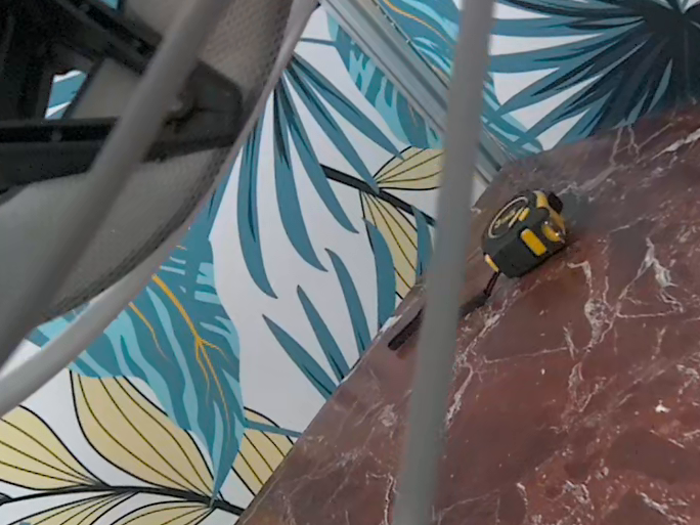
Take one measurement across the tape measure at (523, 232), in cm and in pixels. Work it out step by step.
Physical size ≈ 6.5 cm
Edge pixels: (486, 258), (562, 207)
Apparent size = √((562 - 486)² + (258 - 207)²) = 92 px
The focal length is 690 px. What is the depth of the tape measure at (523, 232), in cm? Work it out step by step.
Distance = focal length × physical size / apparent size = 690 × 6.5 / 92 = 48.8 cm
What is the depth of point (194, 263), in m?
0.704
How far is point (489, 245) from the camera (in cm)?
53.0
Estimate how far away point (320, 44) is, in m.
0.747
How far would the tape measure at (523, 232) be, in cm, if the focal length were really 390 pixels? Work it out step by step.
Distance = focal length × physical size / apparent size = 390 × 6.5 / 92 = 27.6 cm
